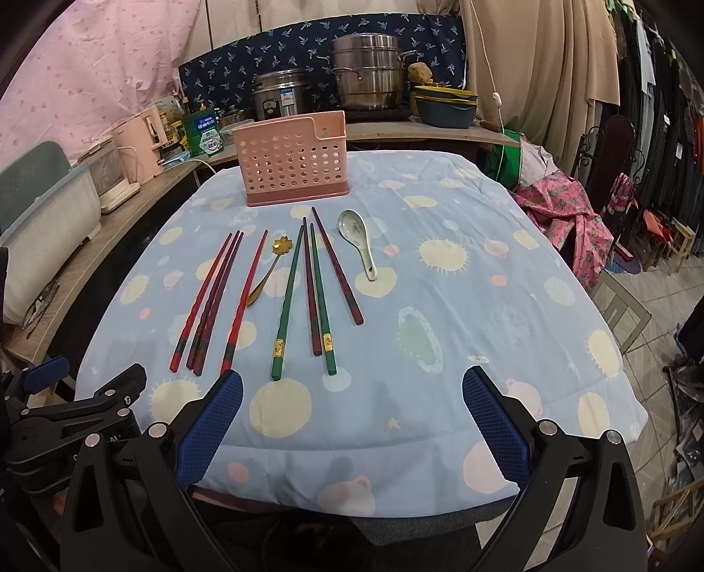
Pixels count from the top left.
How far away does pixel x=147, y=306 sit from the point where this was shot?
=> Pixel x=147, y=306 appears at a camera distance of 29.4 cm.
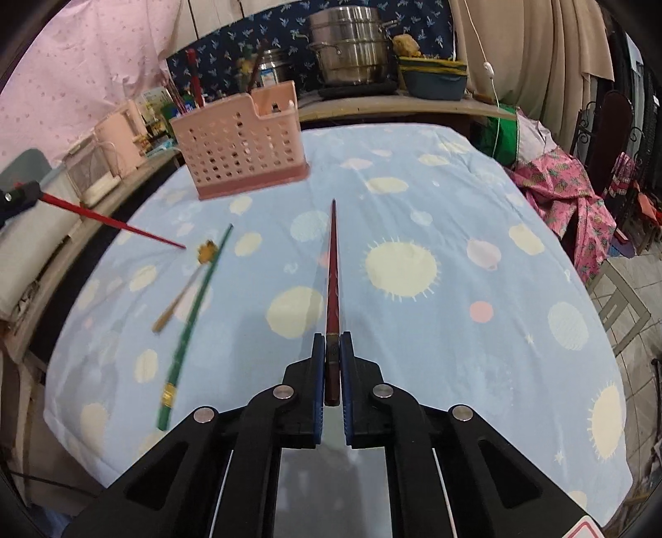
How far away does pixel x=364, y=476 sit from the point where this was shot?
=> Pixel x=364, y=476 appears at a camera distance of 11.3 cm.
